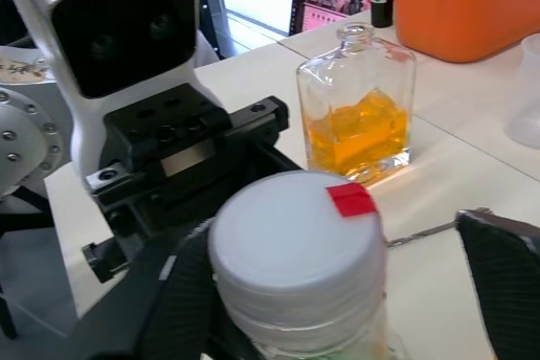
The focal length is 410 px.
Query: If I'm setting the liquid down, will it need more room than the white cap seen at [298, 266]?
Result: yes
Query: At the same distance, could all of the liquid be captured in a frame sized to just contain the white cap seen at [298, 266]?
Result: no
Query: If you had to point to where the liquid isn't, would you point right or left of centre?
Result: left
